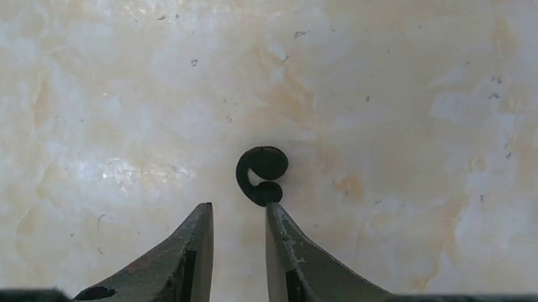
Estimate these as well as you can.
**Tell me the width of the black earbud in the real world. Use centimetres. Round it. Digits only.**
2

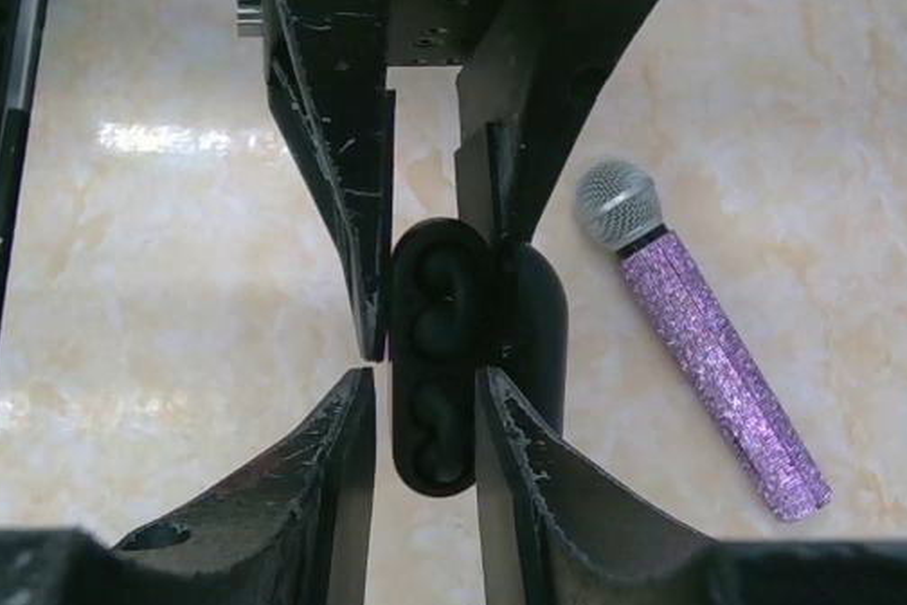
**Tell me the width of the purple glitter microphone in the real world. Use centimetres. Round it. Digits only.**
4

